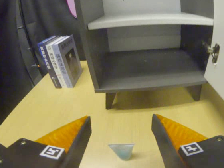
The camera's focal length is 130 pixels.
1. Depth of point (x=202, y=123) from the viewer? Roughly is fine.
34 centimetres
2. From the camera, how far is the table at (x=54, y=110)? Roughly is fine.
50 centimetres
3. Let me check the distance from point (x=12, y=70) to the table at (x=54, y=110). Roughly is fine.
54 centimetres
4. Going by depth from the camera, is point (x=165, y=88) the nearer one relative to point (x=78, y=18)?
no
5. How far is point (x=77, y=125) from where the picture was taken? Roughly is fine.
13 centimetres
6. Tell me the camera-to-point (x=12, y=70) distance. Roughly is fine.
71 centimetres
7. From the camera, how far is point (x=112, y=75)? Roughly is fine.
44 centimetres
